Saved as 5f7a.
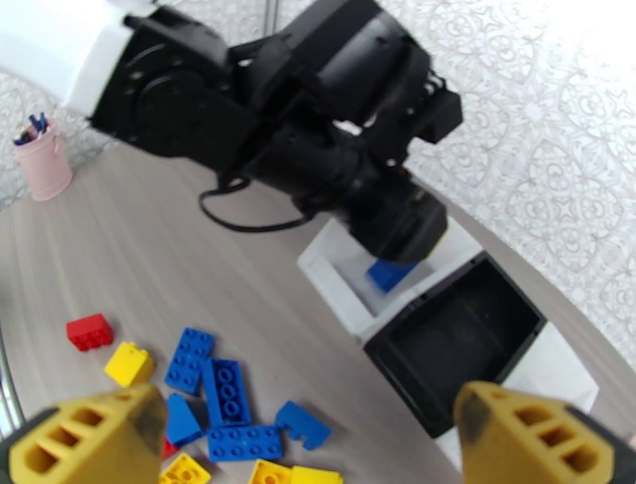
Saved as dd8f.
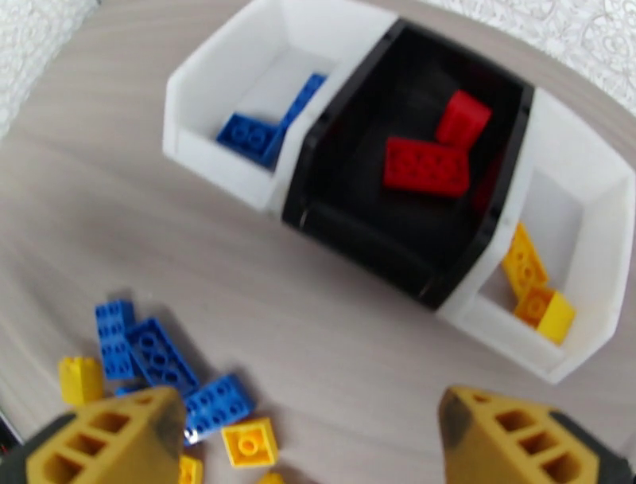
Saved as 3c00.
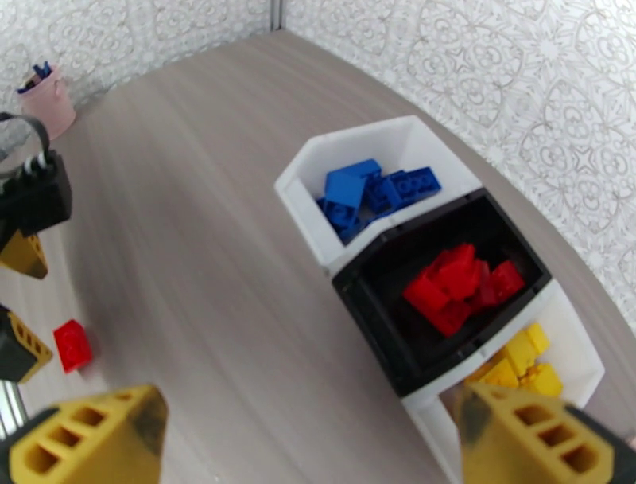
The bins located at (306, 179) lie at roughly 34.7 cm from the camera.
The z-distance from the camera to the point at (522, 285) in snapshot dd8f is 21.4 cm.
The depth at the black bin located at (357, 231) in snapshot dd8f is 20.2 cm.
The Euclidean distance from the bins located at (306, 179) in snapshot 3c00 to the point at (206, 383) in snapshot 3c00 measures 22.5 cm.
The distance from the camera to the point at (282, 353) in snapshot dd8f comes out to 23.1 cm.
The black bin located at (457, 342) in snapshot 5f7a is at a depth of 35.6 cm.
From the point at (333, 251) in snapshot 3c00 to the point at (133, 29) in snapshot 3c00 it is 62.9 cm.
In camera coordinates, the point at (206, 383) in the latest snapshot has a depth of 26.0 cm.
